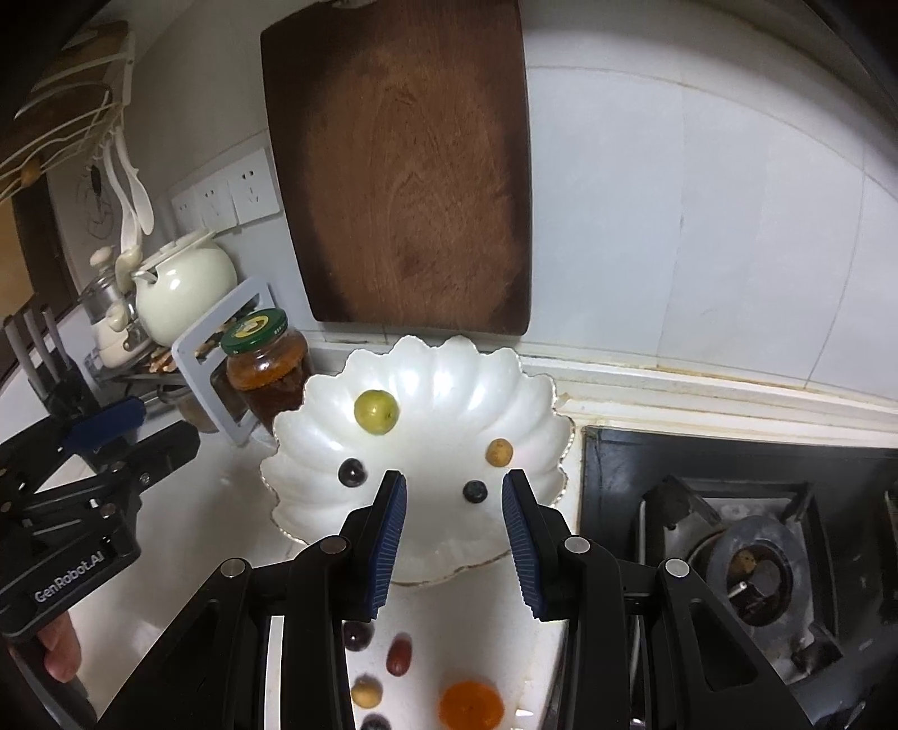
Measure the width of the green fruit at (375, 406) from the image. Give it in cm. Approx. 5cm
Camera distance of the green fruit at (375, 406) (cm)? Approx. 35cm
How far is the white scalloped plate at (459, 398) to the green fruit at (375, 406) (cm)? Approx. 10cm
